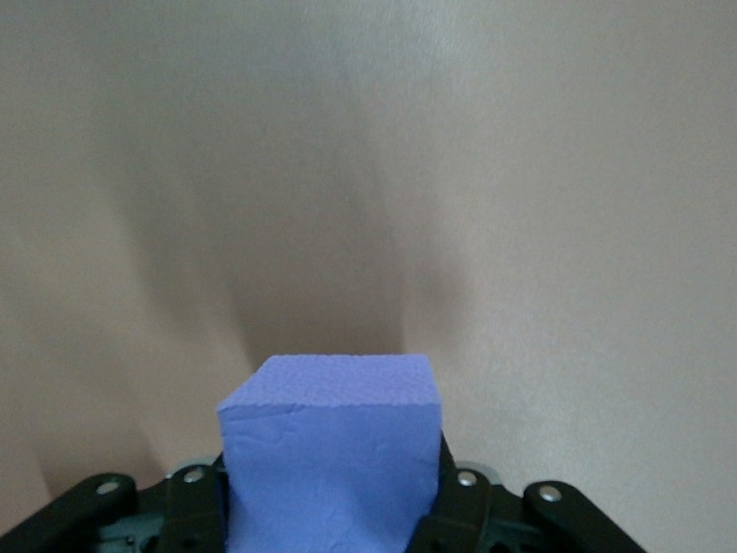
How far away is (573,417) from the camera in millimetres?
193

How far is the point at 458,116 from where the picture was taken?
18.6 centimetres

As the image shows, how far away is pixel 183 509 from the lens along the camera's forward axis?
0.322ft

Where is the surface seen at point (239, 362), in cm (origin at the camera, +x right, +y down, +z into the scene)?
(-6.0, 4.0, 20.7)

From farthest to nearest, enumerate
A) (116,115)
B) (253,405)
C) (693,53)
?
(116,115)
(693,53)
(253,405)

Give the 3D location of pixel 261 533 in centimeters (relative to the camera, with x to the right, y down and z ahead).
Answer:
(-2.8, 6.8, 11.8)

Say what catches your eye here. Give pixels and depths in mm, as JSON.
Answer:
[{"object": "purple block", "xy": [331, 457], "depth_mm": 116}]

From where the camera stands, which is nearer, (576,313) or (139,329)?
(576,313)

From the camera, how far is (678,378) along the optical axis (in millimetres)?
187

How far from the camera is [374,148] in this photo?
19.1 centimetres

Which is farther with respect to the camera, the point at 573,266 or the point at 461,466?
the point at 573,266

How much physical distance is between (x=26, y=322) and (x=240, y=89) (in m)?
0.15

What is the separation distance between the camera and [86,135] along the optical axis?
204mm

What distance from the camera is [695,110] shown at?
6.92 inches

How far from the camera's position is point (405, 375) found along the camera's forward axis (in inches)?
5.64

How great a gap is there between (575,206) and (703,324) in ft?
0.24

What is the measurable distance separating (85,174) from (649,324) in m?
0.26

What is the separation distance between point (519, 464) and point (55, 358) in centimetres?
22.5
